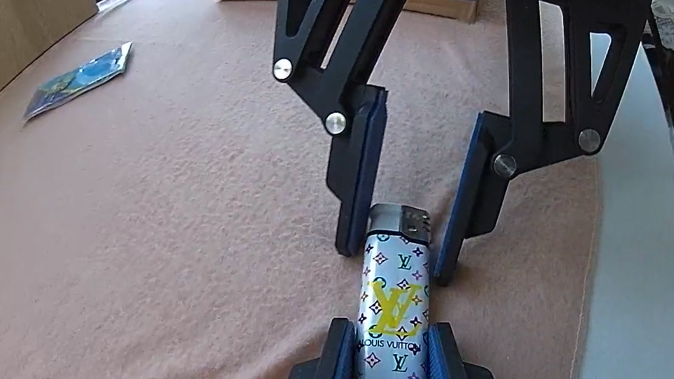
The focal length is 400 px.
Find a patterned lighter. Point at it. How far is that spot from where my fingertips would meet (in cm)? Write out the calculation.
Where the fingertips would meet: at (384, 334), depth ≈ 13.1 cm
Patterned lighter: at (393, 336), depth ≈ 11.7 cm
Forward = object depth − fingertip depth = 11.7 − 13.1 = -1.4 cm
Right of the fingertips ≈ 0.3 cm
Down from the fingertips ≈ -0.3 cm
Total distance = √(forward² + right² + down²) = √((-1.4)² + 0.3² + (-0.3)²) = 1.5 cm
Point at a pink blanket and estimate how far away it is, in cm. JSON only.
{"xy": [102, 271], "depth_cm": 14.7}
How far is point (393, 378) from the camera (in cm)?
11.1
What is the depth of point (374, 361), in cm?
11.3
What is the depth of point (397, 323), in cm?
12.0
